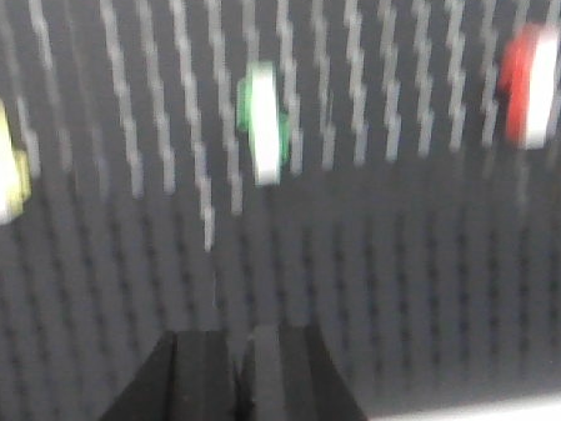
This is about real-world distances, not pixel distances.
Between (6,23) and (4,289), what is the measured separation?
0.419ft

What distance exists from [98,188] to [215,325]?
0.302 ft

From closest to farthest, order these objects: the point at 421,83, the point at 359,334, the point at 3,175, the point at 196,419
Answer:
the point at 196,419, the point at 3,175, the point at 421,83, the point at 359,334

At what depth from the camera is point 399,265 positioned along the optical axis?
31.9 cm

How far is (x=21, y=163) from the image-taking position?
286 millimetres

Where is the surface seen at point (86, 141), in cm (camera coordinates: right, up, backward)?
(-9.2, 3.3, -28.8)

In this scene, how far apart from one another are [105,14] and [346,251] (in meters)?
0.162

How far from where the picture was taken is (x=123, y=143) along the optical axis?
0.950 feet

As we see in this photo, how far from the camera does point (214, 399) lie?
90mm

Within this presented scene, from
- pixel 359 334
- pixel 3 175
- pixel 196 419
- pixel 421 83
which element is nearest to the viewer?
pixel 196 419

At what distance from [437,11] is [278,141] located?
9.6cm

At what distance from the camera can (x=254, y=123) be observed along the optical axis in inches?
11.25

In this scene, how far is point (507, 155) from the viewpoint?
312 millimetres

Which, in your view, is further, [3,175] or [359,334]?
[359,334]

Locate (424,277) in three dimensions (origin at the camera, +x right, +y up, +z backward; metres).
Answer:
(0.073, -0.035, -0.322)

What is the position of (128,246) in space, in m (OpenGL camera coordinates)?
(-0.076, -0.018, -0.301)

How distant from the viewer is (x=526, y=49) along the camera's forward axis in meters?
0.301

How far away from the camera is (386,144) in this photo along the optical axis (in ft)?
0.997

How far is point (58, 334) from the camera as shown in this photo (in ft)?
1.011

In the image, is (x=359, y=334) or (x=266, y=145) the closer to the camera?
(x=266, y=145)

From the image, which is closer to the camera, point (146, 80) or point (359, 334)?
point (146, 80)

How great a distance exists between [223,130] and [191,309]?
93 mm

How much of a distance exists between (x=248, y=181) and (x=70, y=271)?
99 mm
